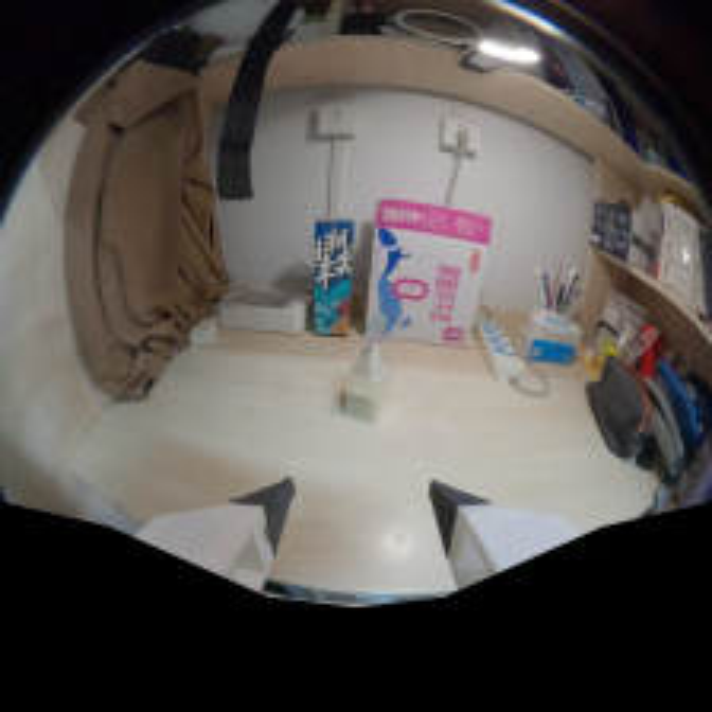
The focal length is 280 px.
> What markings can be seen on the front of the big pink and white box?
It has a large pink 0, pink lettering and a blue splash-like design on a white background.
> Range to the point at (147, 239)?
approx. 31.9 centimetres
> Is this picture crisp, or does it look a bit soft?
It looks a bit soft, with fine details and small print blurred.
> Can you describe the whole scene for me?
A fisheye view shows a pale wooden desk against a white wall, with a small pump bottle in the middle and boxes standing behind it. Brown fabric hangs on the left, while shelves and assorted items fill the right side. The two jaws of a gripper reach in from the bottom.
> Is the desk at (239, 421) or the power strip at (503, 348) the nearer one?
the desk
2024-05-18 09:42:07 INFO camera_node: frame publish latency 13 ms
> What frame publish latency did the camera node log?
The camera node logged a frame publish latency of 13 ms.
